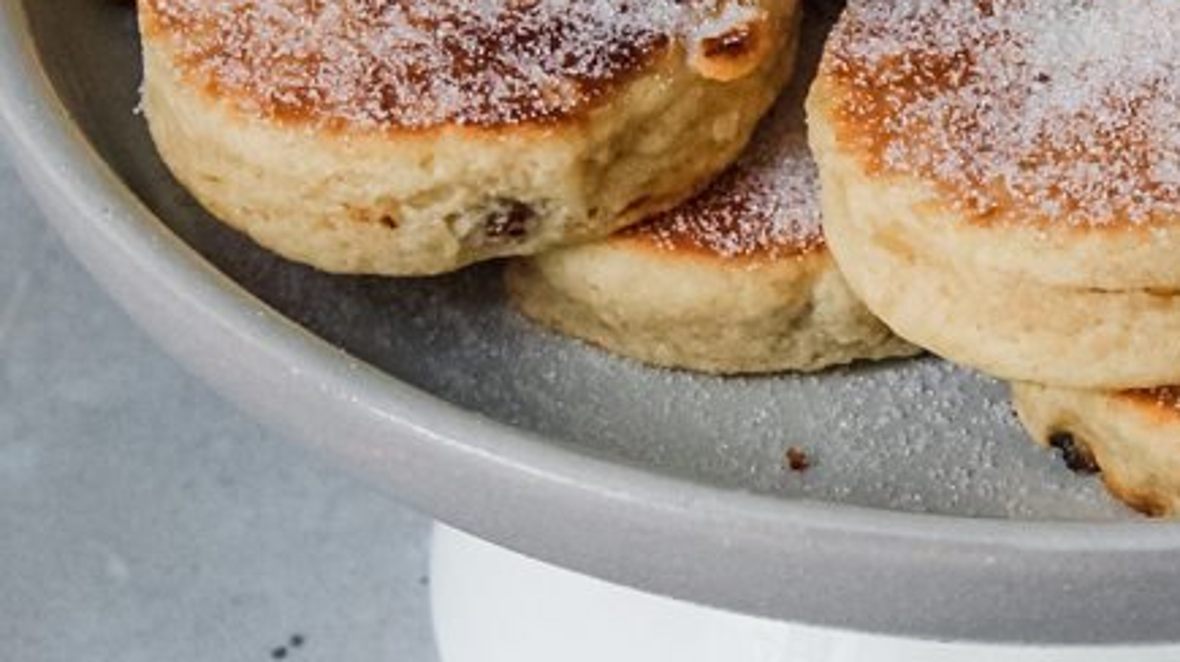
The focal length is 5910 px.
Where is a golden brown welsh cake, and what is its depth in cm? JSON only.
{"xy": [443, 39], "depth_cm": 58.4}
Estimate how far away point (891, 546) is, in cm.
55.2
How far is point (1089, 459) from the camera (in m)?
0.583
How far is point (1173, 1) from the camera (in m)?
0.581
